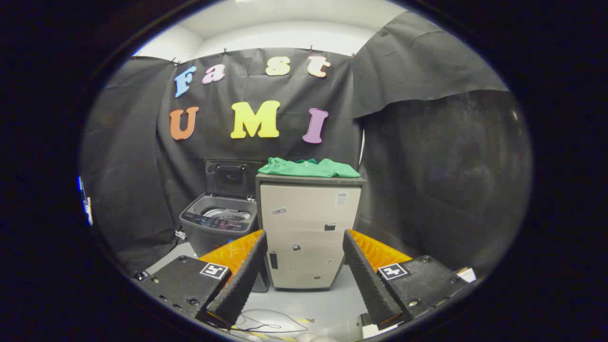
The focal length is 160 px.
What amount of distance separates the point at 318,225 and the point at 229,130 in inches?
37.53

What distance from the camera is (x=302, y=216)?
0.56 meters

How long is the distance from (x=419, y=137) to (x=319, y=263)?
0.83 metres

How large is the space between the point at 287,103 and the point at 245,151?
506 millimetres

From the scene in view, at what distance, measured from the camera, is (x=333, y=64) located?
0.94 meters

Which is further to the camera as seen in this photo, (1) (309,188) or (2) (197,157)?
(2) (197,157)

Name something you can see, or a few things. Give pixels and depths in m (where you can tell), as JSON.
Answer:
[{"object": "folded green garment", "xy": [308, 167], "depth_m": 0.661}, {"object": "dark top-loading washing machine", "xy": [216, 223], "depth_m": 0.583}, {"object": "beige cabinet", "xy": [306, 232], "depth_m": 0.589}, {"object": "thin cable", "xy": [266, 325]}, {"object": "floor", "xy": [304, 304]}]

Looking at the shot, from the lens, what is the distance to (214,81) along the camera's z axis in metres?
0.83

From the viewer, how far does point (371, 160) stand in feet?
3.28

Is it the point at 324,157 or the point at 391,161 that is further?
the point at 324,157

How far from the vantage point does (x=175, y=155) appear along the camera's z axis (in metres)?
0.96

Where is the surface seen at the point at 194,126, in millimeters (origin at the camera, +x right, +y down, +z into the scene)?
(-888, -463, 929)

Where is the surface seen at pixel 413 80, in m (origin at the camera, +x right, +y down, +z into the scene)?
(0.438, -0.455, 0.400)

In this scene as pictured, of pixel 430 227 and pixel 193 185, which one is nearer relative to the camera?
pixel 430 227

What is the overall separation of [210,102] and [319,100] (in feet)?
2.79

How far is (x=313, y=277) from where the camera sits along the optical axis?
70.5 cm

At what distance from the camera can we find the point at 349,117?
1.06m

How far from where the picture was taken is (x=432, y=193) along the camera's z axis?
1.664 feet
